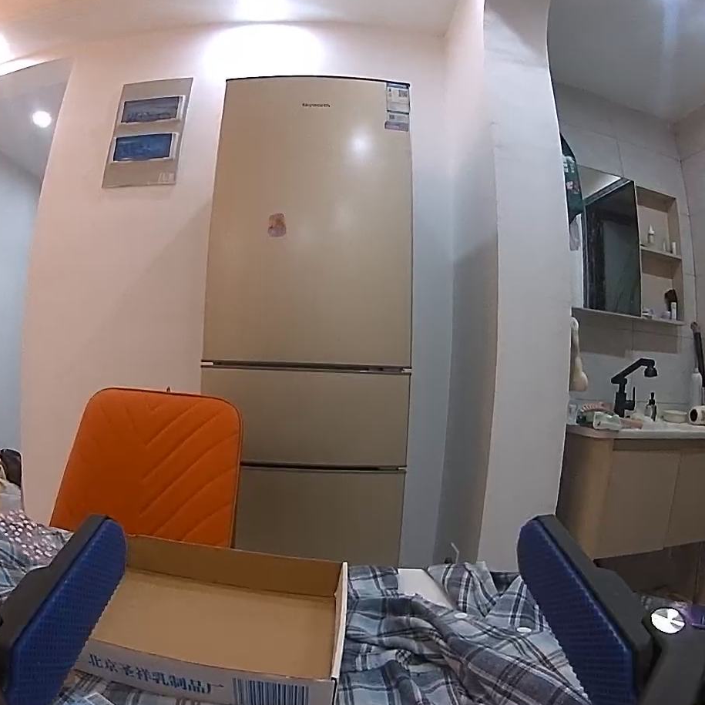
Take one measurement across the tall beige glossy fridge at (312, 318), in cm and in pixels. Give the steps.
Real span ~ 51.0 cm
Endpoints: (205, 313), (411, 323)
Span in pixels = sqrt((411 - 205)**2 + (323 - 313)**2) = 206 px
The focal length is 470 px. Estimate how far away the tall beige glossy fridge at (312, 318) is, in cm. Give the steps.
Distance from the camera = focal length * real span / span in pixels = 470 * 51.0 / 206 = 116.4 cm
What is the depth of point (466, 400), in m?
1.470
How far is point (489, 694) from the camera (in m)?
0.257
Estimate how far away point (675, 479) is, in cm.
121.6
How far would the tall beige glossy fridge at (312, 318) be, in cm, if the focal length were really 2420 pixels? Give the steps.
Distance from the camera = focal length * real span / span in pixels = 2420 * 51.0 / 206 = 599.1 cm
